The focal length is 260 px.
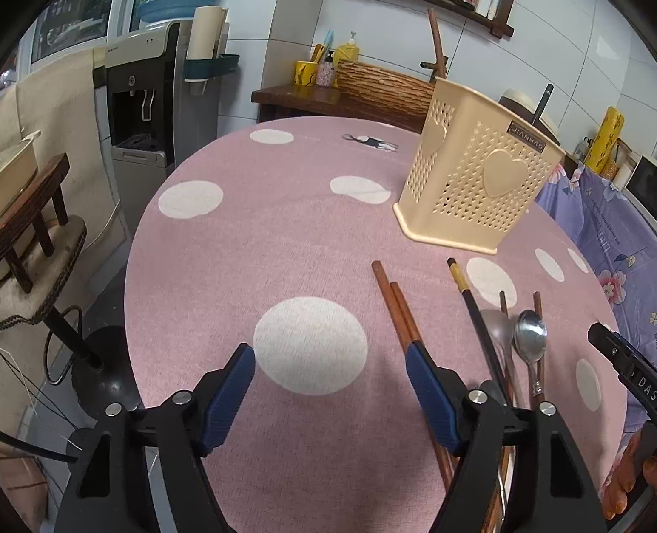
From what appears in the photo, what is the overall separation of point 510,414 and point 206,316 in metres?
0.167

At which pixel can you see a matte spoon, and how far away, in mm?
(496, 328), 185 mm

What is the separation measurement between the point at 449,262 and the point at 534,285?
0.143 metres

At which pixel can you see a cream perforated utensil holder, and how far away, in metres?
(479, 171), 0.188 metres

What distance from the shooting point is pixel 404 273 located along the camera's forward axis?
212 mm

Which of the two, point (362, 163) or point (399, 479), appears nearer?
point (399, 479)

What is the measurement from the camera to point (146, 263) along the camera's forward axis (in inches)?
6.60

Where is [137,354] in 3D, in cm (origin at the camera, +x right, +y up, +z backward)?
(-11.8, -5.3, -12.1)

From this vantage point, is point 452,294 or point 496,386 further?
point 452,294

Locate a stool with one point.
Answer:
(44, 237)

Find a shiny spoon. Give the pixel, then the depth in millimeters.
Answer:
(530, 337), 170 millimeters

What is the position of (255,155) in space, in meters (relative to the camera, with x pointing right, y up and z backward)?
(-0.096, 0.149, -0.316)

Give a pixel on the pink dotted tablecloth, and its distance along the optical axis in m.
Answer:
(287, 230), 0.221 m

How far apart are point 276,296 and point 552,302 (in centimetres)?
32.4

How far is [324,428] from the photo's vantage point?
120 millimetres

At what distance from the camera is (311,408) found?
0.127 m

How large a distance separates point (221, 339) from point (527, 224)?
1.655 ft

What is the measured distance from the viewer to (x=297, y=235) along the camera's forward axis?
0.219 m

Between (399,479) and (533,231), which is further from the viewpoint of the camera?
(533,231)

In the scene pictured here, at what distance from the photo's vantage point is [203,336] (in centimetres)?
14.2

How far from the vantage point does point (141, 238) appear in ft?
0.600

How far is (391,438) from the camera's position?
120 mm

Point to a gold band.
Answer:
(459, 278)
